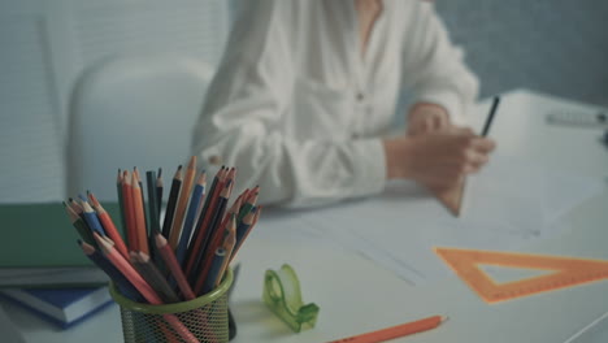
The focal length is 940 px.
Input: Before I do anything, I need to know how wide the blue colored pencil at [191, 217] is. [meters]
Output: 0.008
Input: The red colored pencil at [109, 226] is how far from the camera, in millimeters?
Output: 738
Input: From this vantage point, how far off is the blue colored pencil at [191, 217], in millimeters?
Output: 764
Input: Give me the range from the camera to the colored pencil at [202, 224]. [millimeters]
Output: 770
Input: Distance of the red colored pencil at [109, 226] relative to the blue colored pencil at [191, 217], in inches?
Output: 2.6
